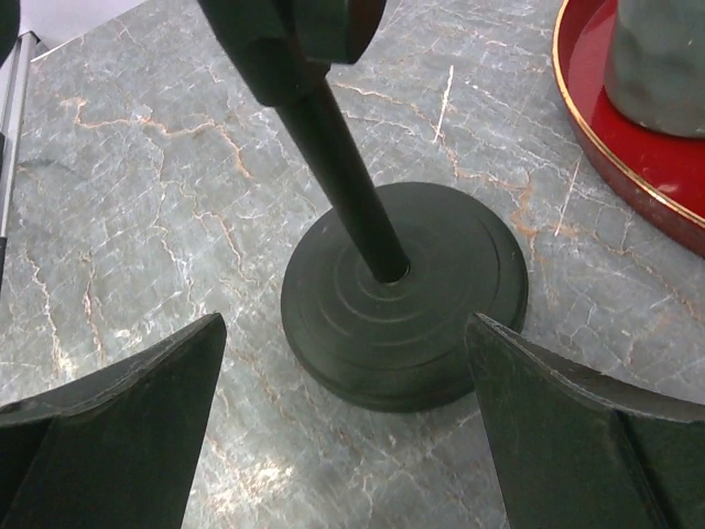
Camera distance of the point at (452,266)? Around 184 millimeters
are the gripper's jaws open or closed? the jaws are open, with a wide gap between them.
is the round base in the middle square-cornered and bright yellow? no, it's a dark disc with no corners.
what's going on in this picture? a gripper is held over a grey marbled surface with a dark pole on a round base, and there's a red tray with a gold rim holding a greyish-green object at the right.
